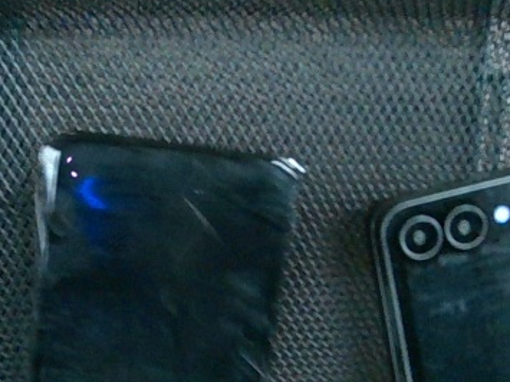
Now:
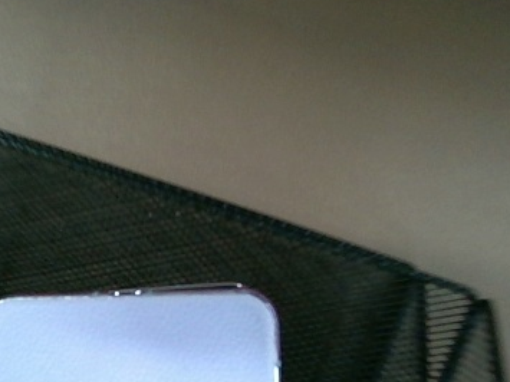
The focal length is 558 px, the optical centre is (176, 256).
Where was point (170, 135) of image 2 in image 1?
out of view
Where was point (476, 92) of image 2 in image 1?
out of view
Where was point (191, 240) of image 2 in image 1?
out of view
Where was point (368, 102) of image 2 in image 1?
out of view
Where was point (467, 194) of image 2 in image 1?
out of view
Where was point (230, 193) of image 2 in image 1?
out of view
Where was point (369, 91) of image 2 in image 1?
out of view
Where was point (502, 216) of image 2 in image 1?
out of view
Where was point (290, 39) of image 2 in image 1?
out of view
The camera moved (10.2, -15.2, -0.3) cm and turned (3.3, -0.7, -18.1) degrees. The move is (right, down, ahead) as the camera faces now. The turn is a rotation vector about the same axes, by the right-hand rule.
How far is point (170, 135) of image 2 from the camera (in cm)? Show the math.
Same point in image 1: out of view, so can't triangulate
Depth ≈ 26.9 cm
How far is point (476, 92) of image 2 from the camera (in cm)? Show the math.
Same point in image 1: out of view, so can't triangulate
Depth ≈ 26.4 cm
